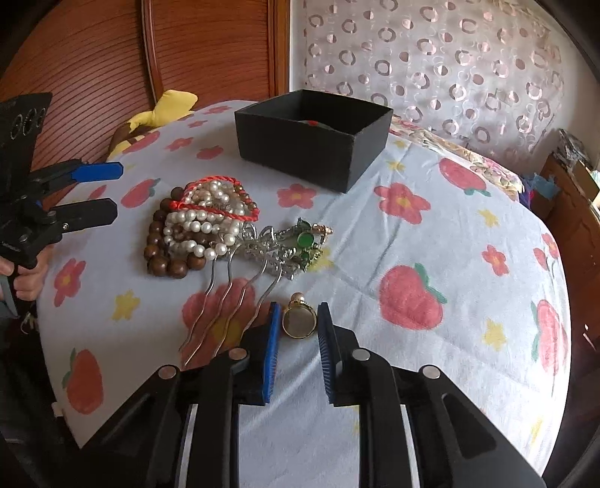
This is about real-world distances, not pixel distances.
**What's the as-the-crow-flies distance from pixel column 374, row 195 to pixel column 304, row 62? Reply in plain English.**
It's about 89.6 inches.

**closer one? pixel column 180, row 314 / pixel column 374, row 195
Reply in plain English.**
Pixel column 180, row 314.

**If you measured straight from pixel column 180, row 314 to pixel column 123, row 215 with a ruler, what would you get? Reply in plain English.**
Straight line: 5.7 inches.

**Is distance camera to pixel column 123, row 215 smaller than 4 inches?**
no

**Find out if pixel column 304, row 62 is farther than 41 inches from the camera**
yes

**Pixel column 411, row 348 from pixel column 210, row 96, distance? Reply in plain English.**
Best guess: 45.1 inches.

**what depth is pixel column 210, row 96 at
Reply in plain English.**
Its depth is about 32.3 inches.

**What's the camera depth reading for pixel column 411, row 348? Reply in plain English.**
I'd say 4.6 inches.

